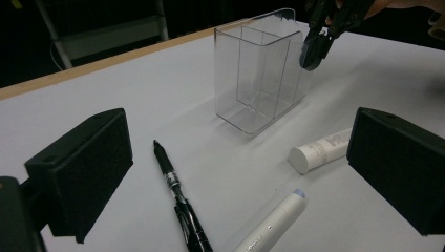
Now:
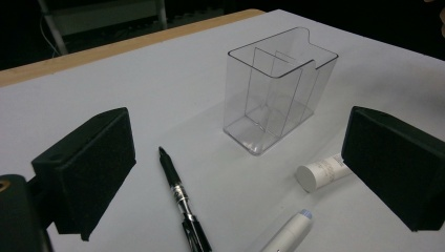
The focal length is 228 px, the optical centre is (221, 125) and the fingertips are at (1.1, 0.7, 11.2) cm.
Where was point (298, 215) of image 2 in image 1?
[291, 195]
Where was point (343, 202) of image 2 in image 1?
[338, 182]
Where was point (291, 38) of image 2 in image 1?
[278, 19]
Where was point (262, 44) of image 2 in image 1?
[250, 23]
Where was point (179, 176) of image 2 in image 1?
[172, 164]
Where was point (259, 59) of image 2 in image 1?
[248, 33]
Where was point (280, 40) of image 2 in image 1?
[268, 21]
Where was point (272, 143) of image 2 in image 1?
[265, 124]
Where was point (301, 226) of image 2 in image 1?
[294, 204]
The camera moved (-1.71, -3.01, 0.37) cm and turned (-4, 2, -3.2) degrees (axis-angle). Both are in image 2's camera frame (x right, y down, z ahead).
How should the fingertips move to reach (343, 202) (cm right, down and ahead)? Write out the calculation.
Match in image 1: (338, 182)
Lens distortion: small
Without the rotation = (338, 182) rotated by (4, -2, 3.2) degrees = (324, 171)
Shift in y = 171 − 202 = -31 px
Pixels from centre = 171 − 125 = 46 px
Depth = (focal length × move down − pixels from centre × move ahead) / shift = (228 × (-3.01) − 46 × 0.37) / (-31) = (-686.28 − 17.02) / (-31) = -703.3 / (-31) = 22.7 cm
Right of the camera ≈ 12.3 cm
Down from the camera ≈ 7.7 cm
From the fingertips = (right, down, depth) − fingertips = (12.3, 7.7, 22.7) − (1.1, 0.7, 11.2) = (11.2, 7.0, 11.5) cm
If I closed now, would that point be between the fingertips? no
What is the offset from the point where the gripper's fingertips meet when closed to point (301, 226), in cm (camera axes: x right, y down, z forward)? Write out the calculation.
Match in image 1: (294, 204)
Lens distortion: small
Without the rotation = (294, 204) rotated by (4, -2, 3.2) degrees = (280, 189)
Shift in y = 189 − 226 = -37 px
Pixels from centre = 189 − 125 = 64 px
Depth = (focal length × move down − pixels from centre × move ahead) / shift = (228 × (-3.01) − 64 × 0.37) / (-37) = (-686.28 − 23.68) / (-37) = -709.96 / (-37) = 19.2 cm
Right of the camera = (x − centre x) × depth / focal length = (301 − 221) × 19.2 / 228 = 6.7 cm
Down from the camera = (y − centre y) × depth / focal length = (226 − 125) × 19.2 / 228 = 8.5 cm
From the fingertips = (right, down, depth) − fingertips = (6.7, 8.5, 19.2) − (1.1, 0.7, 11.2) = (5.6, 7.8, 8.0) cm
If I closed now, would that point be between the fingertips? no
